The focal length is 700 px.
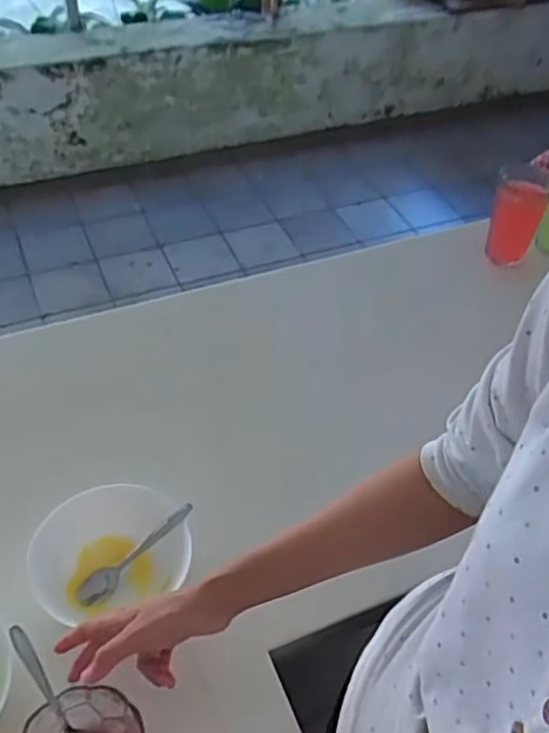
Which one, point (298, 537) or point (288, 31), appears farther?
point (288, 31)

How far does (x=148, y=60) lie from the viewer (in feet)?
7.524

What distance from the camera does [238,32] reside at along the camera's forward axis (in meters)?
2.376

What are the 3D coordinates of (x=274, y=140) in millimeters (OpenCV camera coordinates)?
(0, -825, 2617)

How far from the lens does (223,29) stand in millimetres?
2420

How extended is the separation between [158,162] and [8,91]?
1.648 feet

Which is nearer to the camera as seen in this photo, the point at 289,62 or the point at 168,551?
the point at 168,551

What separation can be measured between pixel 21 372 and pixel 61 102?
158.7cm

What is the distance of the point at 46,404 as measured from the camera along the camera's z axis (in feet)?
3.236

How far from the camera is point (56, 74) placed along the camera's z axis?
87.85 inches

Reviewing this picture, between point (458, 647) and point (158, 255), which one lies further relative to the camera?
point (158, 255)

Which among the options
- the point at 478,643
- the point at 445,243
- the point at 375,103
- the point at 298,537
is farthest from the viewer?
the point at 375,103

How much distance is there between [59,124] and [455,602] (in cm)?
228.7

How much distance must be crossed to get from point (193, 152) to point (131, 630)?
2217 mm

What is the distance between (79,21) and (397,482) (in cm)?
233.4

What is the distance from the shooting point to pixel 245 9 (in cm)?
243.4

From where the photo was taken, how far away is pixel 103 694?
57.3cm

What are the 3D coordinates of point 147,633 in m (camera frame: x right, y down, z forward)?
(-0.094, 0.198, 0.516)

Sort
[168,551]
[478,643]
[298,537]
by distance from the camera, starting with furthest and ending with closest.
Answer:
[168,551]
[298,537]
[478,643]

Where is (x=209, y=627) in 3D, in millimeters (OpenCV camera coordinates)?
(-50, 202, 536)

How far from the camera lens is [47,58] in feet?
7.350

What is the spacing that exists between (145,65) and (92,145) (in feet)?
1.011

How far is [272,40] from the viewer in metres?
2.393
